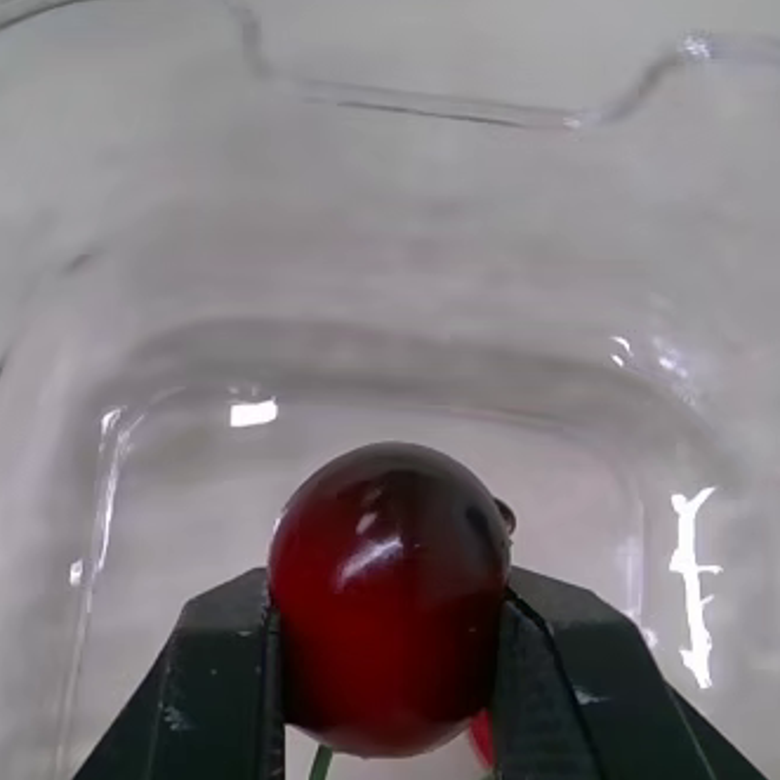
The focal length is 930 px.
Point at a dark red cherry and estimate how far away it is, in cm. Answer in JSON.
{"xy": [390, 597], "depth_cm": 8.3}
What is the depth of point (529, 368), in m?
0.174
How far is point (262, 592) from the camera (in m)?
0.092
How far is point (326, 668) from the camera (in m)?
0.085
